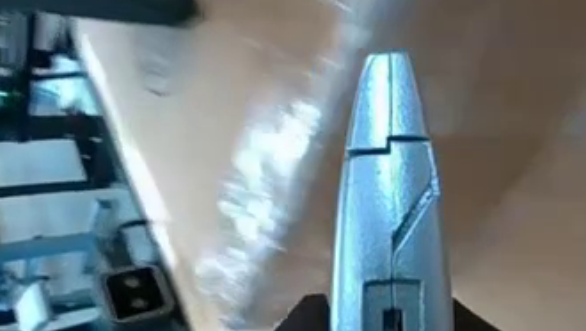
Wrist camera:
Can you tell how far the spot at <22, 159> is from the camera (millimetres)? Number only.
2916

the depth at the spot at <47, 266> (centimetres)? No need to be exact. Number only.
341

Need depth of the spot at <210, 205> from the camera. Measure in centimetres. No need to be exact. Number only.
18

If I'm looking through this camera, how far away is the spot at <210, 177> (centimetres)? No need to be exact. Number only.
18

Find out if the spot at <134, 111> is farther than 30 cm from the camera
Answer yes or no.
no

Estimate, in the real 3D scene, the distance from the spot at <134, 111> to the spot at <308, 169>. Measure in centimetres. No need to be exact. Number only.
11

